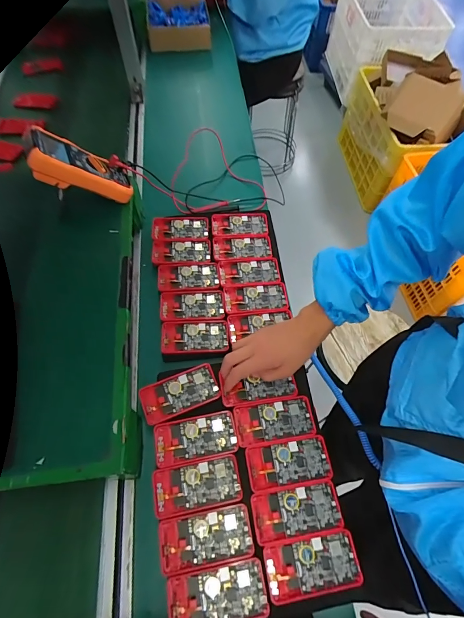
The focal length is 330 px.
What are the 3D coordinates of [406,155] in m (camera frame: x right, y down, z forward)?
(0.714, -0.626, 1.365)

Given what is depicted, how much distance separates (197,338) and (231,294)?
0.114 meters

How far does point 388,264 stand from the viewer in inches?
16.43

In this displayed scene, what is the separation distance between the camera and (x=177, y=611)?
1.367 feet

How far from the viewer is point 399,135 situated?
1.422 meters

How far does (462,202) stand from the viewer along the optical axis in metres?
0.303

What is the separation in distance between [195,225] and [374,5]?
1.955m

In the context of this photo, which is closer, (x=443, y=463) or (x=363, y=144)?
(x=443, y=463)

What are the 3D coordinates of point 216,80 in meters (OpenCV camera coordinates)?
(-0.045, -0.691, 1.012)

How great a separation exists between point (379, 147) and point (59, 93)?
50.36 inches

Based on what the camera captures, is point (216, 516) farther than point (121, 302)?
No

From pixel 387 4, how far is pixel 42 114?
6.434ft

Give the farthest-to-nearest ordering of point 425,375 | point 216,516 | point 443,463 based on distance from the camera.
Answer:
point 216,516
point 425,375
point 443,463

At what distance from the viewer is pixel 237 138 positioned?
117.0cm

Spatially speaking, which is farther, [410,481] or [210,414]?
[210,414]

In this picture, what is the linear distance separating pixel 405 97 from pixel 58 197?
148.2cm

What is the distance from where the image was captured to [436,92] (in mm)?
1400

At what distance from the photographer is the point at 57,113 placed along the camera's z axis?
32.04 inches

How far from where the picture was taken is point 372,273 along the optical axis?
0.431 metres

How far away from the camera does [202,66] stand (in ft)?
3.106

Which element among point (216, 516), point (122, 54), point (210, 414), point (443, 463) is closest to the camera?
point (443, 463)

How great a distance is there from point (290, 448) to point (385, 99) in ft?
5.482

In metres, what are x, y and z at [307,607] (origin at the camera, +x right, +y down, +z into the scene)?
(0.095, 0.376, 0.421)
